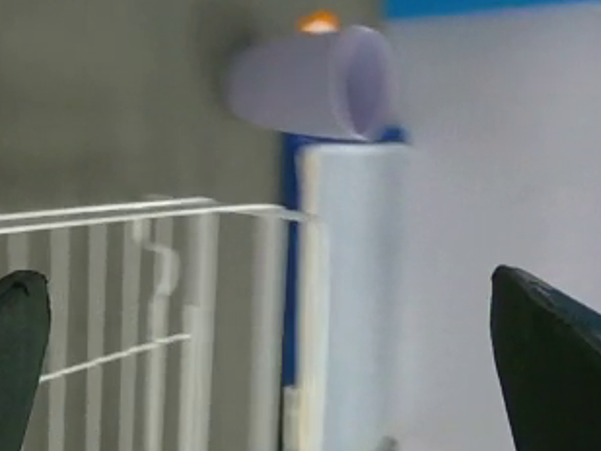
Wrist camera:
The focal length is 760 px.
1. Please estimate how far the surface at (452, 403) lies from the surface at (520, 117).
31.4 cm.
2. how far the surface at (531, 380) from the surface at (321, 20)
57.3 cm.
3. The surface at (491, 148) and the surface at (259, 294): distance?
31.4 cm.
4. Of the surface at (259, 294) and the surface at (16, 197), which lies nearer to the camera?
The surface at (16, 197).
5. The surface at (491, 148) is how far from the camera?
78.8 cm.
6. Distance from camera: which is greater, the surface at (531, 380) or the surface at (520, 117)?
The surface at (520, 117).
